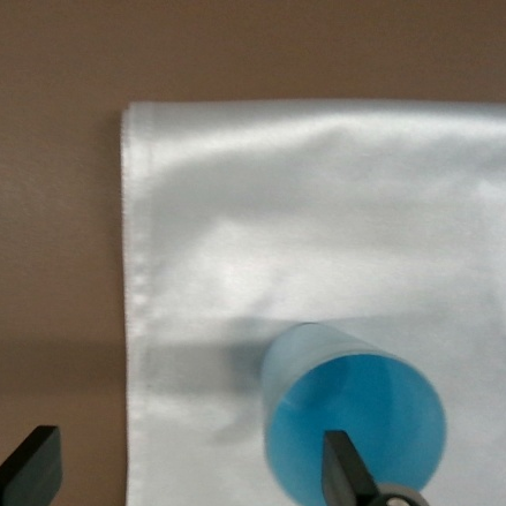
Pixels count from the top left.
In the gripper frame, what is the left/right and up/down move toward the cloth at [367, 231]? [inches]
4 in to the right, 3 in up
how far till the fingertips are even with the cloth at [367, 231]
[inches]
~4 in
